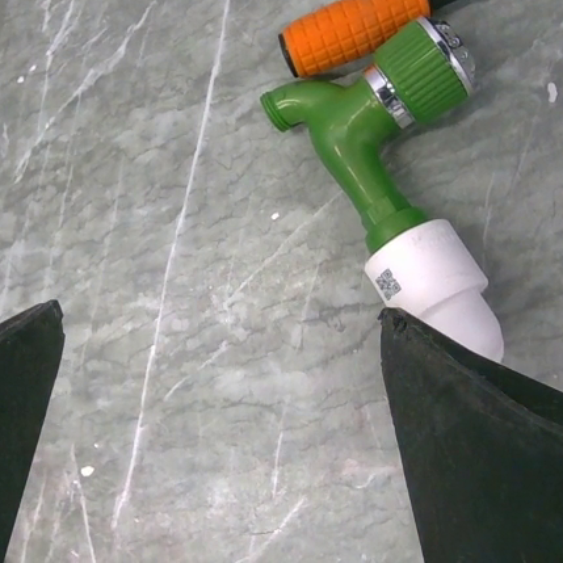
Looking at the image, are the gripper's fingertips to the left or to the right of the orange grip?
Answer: Left
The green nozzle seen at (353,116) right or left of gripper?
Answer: Right
